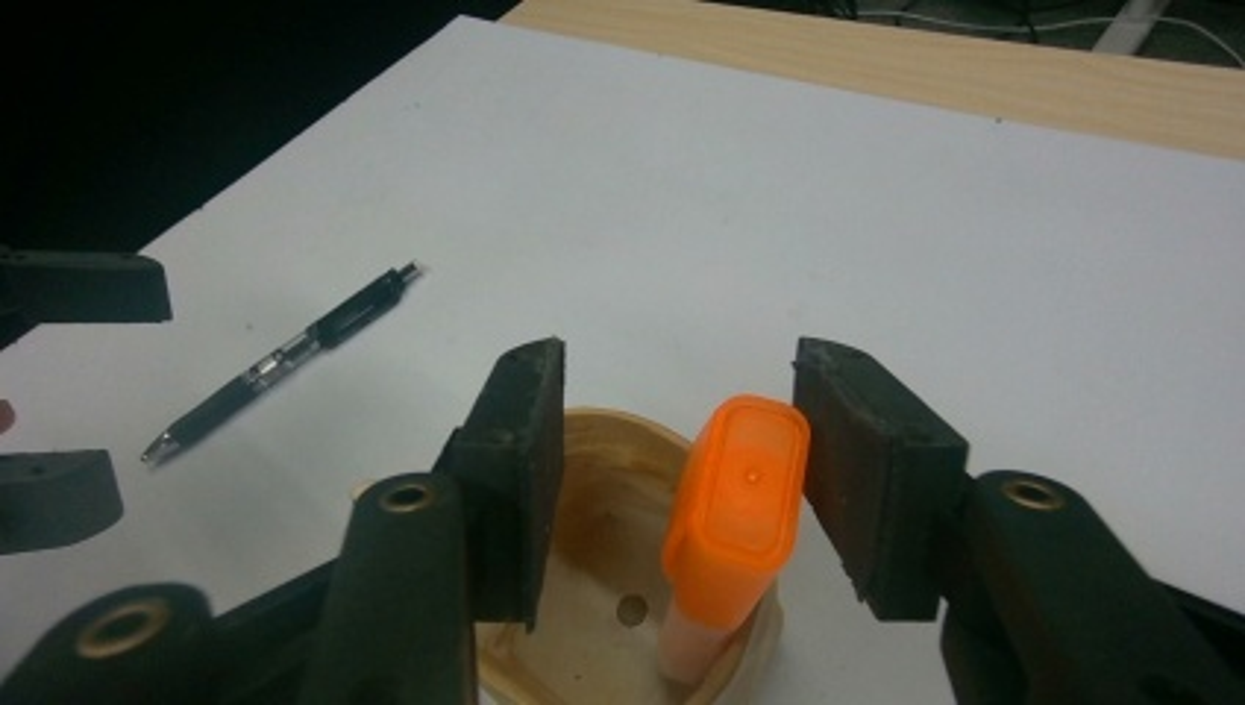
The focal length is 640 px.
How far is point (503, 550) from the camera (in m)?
0.077
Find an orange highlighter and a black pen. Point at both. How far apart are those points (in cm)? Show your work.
Orange highlighter: pixel (729, 547), depth ≈ 7.2 cm
Black pen: pixel (359, 309), depth ≈ 30.6 cm
Gap in the image plane ≈ 14.4 cm
Depth gap = 30.6 - 7.2 = 23.4 cm
Total distance = √(gap in the image plane² + depth gap²) = √(14.4² + 23.4²) = 27.5 cm
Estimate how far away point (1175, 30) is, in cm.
120.3
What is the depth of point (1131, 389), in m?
0.205
